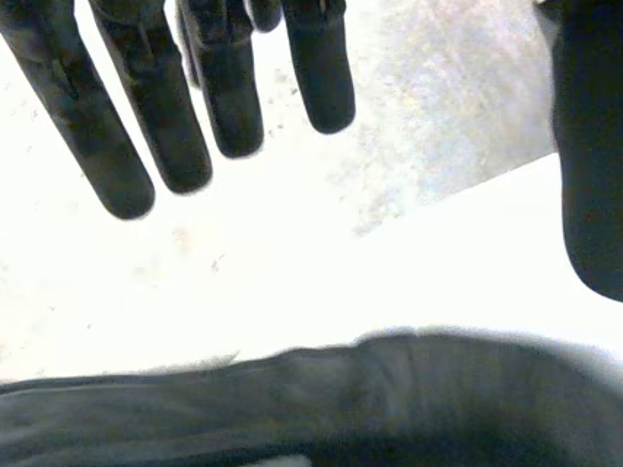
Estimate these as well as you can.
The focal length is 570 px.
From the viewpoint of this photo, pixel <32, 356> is 22.8 in away.
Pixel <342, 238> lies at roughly 34.6 in from the camera.
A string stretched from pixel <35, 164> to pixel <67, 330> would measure 7.4 in.
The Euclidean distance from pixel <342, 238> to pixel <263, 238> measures 5.6 in.
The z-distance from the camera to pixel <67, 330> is 23.9 in.
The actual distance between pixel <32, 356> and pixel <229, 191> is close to 12.8 in.
